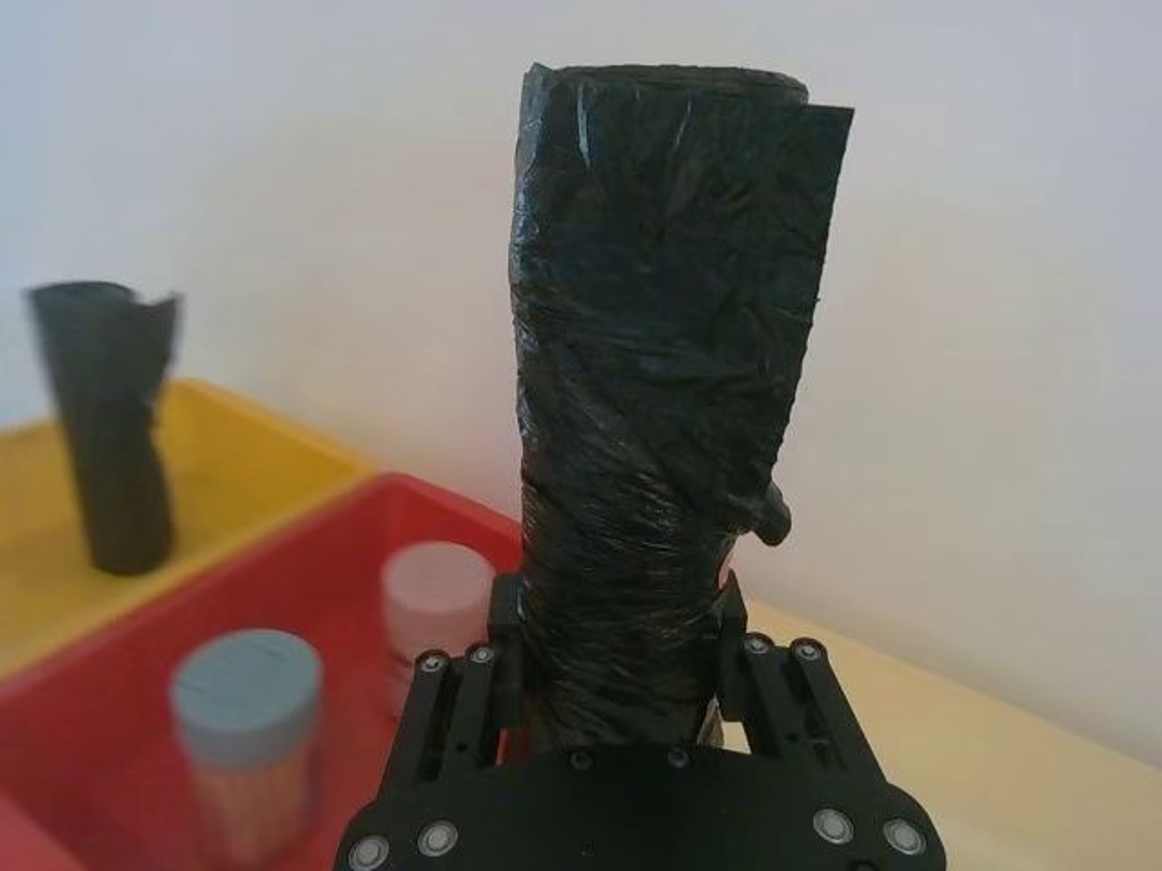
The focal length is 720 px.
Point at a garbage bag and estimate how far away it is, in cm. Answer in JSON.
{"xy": [676, 185], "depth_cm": 9.9}
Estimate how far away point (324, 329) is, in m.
0.547
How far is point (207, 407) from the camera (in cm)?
51.2
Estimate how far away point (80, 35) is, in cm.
53.8
